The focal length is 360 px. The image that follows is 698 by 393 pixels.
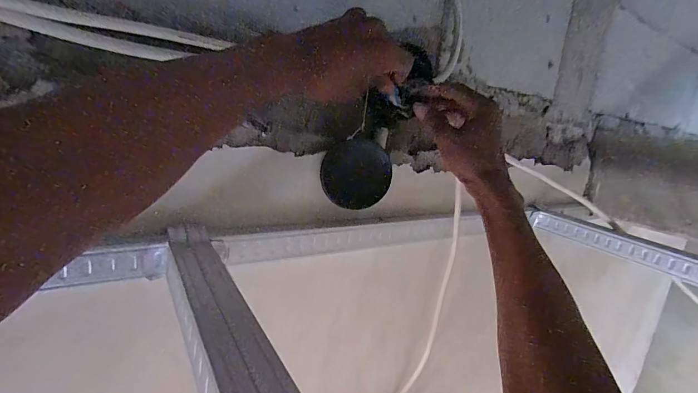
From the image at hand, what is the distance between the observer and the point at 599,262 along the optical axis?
0.923m

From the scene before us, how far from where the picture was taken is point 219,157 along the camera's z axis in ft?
1.107

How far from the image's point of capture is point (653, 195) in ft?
2.219

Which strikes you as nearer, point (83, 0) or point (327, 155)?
point (83, 0)

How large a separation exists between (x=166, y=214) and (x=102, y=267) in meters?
0.064

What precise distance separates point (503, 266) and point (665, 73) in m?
0.871

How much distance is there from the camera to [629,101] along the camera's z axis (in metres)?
0.790

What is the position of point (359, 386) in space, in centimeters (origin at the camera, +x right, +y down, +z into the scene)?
(1.5, 28.2, 53.2)

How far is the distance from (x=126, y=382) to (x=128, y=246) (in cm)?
15.3

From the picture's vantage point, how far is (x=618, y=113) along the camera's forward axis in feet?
2.523

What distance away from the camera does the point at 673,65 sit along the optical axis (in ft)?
2.774

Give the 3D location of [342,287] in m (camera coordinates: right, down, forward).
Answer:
(-0.009, 0.116, 0.454)

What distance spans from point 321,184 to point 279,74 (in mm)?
123

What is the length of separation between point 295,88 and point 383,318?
341 mm

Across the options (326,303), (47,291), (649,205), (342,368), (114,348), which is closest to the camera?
(47,291)

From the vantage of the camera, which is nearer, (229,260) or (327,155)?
(229,260)

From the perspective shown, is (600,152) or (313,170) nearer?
(313,170)

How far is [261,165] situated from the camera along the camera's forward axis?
1.199ft

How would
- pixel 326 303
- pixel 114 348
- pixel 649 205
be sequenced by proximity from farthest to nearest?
pixel 649 205, pixel 326 303, pixel 114 348

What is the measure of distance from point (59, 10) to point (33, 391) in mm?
308

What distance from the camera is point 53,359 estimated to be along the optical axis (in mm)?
302

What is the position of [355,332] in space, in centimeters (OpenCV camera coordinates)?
(1.0, 18.9, 50.0)

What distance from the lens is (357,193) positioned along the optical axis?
1.355 ft
